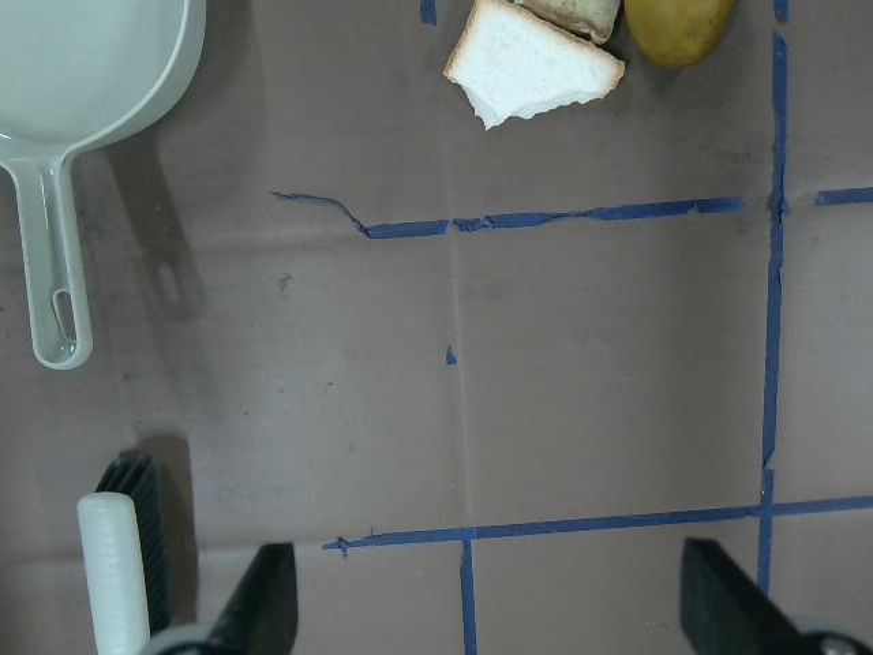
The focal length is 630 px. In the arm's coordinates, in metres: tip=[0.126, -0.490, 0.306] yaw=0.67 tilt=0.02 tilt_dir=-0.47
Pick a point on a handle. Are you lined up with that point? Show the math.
Handle: at (44, 187)
Where the gripper would land: (452, 349)
Gap right in the image ~ -0.247 m
Gap up in the image ~ 0.118 m
Image right, in the arm's axes = (cos(yaw), sin(yaw)) = (cos(0.67), sin(0.67)) = (0.784, 0.621)
Image up, in the arm's axes = (-sin(yaw), cos(yaw)) = (-0.621, 0.784)
Move = gap right * image right + gap up * image up = -0.247 * (0.784, 0.621) + 0.118 * (-0.621, 0.784) = (-0.267, -0.061) m
New position = tip + move = (0.126, -0.490) + (-0.267, -0.061) = (-0.141, -0.551) m
Length of the move = sqrt((-0.267)**2 + (-0.061)**2) = 0.274 m
Lined up (within 0.02 m)? 0.274 >= 0.02, so no
